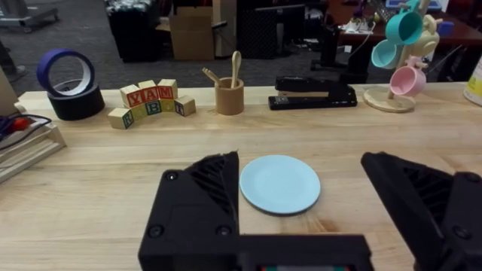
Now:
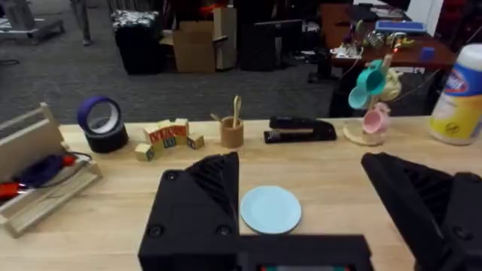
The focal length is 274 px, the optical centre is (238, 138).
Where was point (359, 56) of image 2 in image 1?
[370, 31]
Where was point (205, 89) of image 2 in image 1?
[204, 76]
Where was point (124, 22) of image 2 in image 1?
[119, 6]
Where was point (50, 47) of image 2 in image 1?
[44, 36]
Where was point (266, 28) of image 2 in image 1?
[267, 13]
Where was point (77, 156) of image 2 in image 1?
[34, 120]
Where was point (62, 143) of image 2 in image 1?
[17, 104]
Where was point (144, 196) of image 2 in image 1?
[116, 168]
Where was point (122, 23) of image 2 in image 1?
[116, 7]
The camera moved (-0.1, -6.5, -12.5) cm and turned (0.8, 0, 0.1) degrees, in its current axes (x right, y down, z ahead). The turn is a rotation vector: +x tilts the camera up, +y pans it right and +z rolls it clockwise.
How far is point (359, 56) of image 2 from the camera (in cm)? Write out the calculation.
Match in image 1: (370, 31)
Lens distortion: small
Without the rotation = (370, 31) rotated by (-0.8, 0, -0.1) degrees = (369, 35)
Shift in y = 35 - 56 = -21 px
Pixels from centre = 35 - 138 = -103 px
Depth = (focal length × move down - pixels from centre × move ahead) / shift = (274 × (-6.5) - (-103) × (-12.5)) / (-21) = (-1781 - 1287.5) / (-21) = -3068.5 / (-21) = 146.1 cm
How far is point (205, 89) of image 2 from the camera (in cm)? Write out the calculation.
Match in image 1: (204, 76)
Lens distortion: small
Without the rotation = (204, 76) rotated by (-0.8, 0, -0.1) degrees = (204, 80)
Shift in y = 80 - 89 = -9 px, too small to triangulate
Depth by eye ≈ 297.8 cm
